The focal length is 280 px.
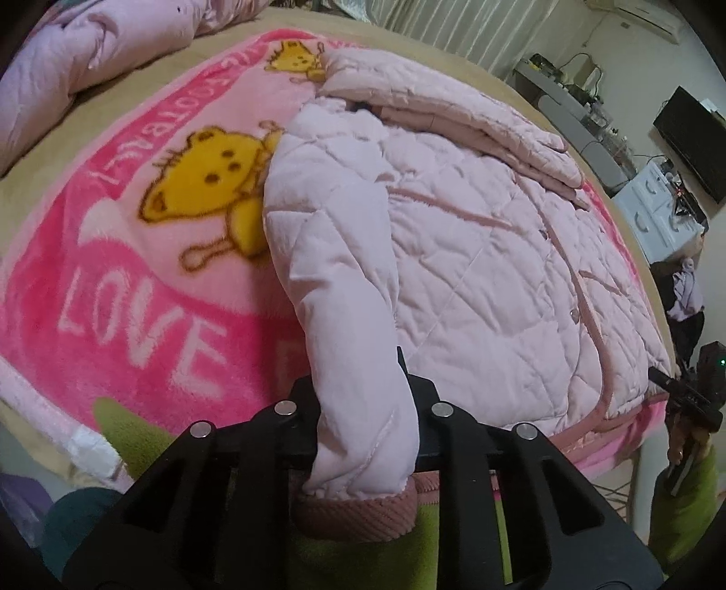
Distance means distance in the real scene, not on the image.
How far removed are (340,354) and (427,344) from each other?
2.71 inches

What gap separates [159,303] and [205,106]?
0.293 m

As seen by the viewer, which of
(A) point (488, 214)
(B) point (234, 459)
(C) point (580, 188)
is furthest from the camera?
(C) point (580, 188)

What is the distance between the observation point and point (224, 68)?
322mm

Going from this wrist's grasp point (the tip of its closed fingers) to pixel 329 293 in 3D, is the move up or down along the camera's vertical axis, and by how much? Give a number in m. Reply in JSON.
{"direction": "up", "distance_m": 0.033}

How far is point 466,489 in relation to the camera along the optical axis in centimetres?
4.8

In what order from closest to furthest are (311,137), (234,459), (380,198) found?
(234,459) < (380,198) < (311,137)

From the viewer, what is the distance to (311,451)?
65mm

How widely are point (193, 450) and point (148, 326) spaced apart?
86mm

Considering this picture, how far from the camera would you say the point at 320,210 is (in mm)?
131

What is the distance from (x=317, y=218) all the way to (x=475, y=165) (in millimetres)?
246

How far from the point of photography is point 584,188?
1.745ft

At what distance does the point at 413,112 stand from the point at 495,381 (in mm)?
300

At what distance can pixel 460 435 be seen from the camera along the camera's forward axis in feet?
0.217

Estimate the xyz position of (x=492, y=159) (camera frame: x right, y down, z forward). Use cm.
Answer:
(17.8, -17.7, 32.0)

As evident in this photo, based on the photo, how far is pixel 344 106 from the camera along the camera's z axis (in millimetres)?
265

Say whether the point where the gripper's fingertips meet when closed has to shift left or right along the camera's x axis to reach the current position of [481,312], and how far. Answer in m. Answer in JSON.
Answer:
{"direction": "right", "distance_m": 0.072}

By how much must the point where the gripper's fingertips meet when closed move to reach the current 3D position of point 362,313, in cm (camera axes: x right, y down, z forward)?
(0.0, -2.7, -3.6)

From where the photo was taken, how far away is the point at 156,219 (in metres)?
0.161

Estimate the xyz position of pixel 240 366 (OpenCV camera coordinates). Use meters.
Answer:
(-0.063, 0.040, 0.131)

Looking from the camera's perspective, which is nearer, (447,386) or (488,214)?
(447,386)

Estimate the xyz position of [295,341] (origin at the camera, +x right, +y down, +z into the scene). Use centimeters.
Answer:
(-3.7, 2.9, 15.0)

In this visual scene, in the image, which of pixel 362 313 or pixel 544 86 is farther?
pixel 544 86

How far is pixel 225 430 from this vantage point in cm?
7.0

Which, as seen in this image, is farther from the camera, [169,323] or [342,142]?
[342,142]

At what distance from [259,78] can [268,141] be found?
0.215 metres

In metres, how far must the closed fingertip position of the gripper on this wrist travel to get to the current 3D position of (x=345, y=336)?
0.048
